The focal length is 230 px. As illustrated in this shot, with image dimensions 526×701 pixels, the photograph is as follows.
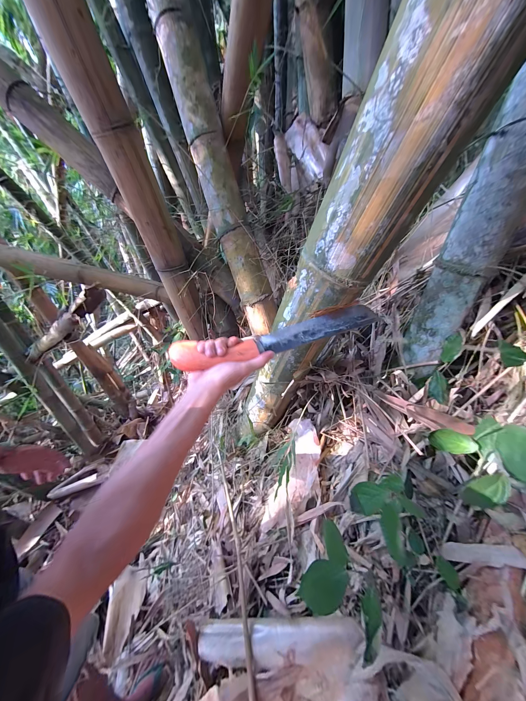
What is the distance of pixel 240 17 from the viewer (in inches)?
25.56

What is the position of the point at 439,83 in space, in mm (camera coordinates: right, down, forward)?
(171, -259, 221)

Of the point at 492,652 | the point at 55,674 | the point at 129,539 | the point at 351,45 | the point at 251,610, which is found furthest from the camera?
the point at 351,45

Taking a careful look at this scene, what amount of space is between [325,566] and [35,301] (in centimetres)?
244.3

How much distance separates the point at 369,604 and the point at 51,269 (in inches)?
71.57

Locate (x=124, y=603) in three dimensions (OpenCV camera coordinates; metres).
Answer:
(-0.628, 1.145, 1.031)

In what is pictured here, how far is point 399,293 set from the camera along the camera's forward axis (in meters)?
0.624

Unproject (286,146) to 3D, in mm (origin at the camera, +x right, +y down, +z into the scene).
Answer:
(120, -1024, 1140)

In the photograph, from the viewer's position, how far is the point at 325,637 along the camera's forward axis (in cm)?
45.3

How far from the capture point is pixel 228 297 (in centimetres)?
115.6

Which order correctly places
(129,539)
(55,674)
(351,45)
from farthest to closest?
(351,45)
(129,539)
(55,674)

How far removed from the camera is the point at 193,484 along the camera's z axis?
124.1 cm

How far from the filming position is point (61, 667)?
0.201m

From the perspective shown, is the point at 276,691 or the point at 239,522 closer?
the point at 276,691

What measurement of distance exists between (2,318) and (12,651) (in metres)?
2.301

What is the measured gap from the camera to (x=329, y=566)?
1.213 feet

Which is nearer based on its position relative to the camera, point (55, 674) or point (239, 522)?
point (55, 674)

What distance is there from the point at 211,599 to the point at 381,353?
0.823 m

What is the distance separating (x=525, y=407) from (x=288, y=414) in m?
0.554

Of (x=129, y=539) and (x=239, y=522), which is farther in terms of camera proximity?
(x=239, y=522)

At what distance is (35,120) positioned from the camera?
0.879 metres

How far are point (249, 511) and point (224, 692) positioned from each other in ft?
1.173

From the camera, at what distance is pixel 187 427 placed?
1.101 ft
